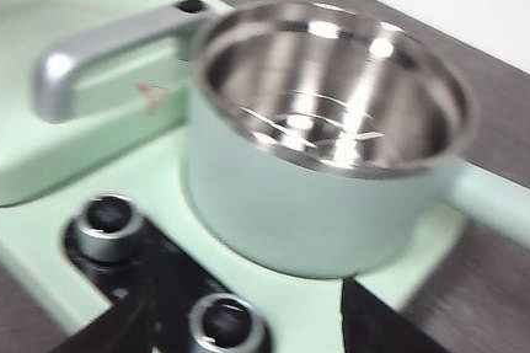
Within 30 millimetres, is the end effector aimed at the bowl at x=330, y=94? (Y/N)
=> N.
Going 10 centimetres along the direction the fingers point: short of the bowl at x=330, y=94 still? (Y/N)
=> Y.
